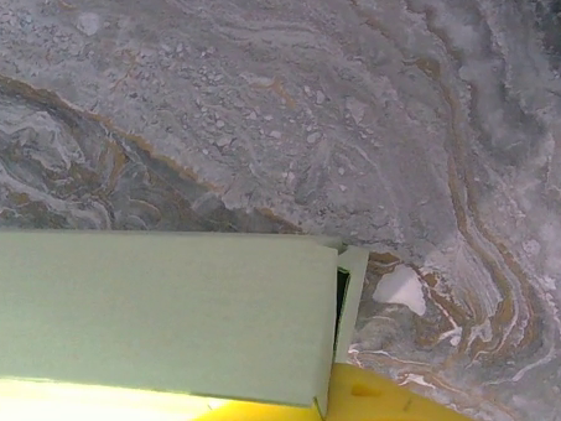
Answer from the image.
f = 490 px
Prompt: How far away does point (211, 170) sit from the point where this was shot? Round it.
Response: 21 centimetres.

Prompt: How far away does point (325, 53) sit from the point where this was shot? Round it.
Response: 20 centimetres.

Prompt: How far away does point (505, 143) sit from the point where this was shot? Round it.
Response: 19 centimetres.

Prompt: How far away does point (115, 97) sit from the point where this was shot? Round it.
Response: 22 centimetres.

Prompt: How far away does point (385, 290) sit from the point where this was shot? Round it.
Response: 19 centimetres.

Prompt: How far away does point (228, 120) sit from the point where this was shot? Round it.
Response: 21 centimetres.

